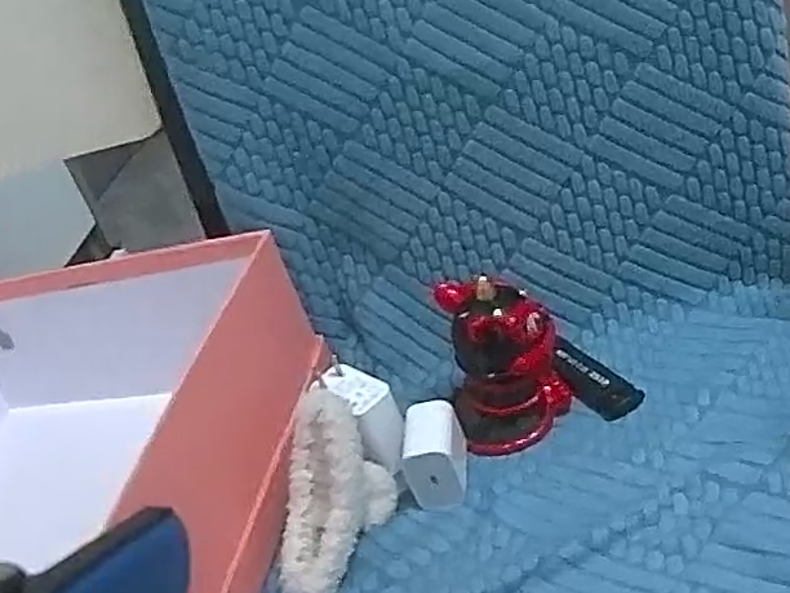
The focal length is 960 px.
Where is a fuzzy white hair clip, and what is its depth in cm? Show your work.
Pixel: (341, 494)
Endpoints: (288, 492), (395, 505)
Size in pixels = √((395 − 288)² + (505 − 492)²) = 108 px
True size ≈ 6.0 cm
Distance = focal length × true size ÷ size in pixels = 960 × 6.0 ÷ 108 = 53.3 cm
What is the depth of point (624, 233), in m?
0.586
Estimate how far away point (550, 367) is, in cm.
58.1
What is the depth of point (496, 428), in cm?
54.5
